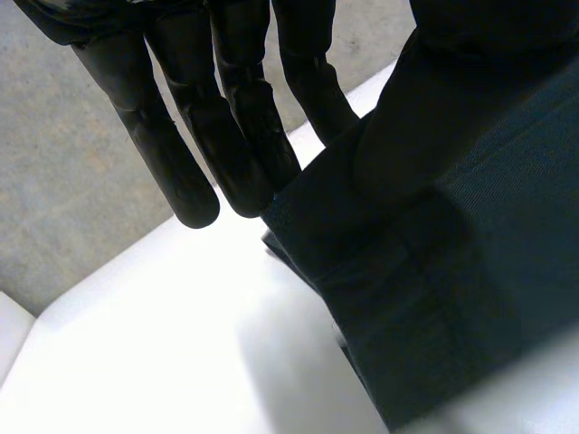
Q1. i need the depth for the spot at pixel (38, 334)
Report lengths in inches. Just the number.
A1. 21.0

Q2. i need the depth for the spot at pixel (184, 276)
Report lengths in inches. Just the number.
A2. 17.0

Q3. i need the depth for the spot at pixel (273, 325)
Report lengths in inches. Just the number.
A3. 10.8

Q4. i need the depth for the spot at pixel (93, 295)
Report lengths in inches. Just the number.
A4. 21.5

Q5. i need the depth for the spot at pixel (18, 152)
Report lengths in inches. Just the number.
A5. 21.9

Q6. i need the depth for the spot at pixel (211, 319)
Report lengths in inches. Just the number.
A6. 12.8

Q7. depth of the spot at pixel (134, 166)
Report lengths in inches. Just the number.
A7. 24.5

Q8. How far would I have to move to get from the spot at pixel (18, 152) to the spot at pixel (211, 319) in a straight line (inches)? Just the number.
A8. 18.5

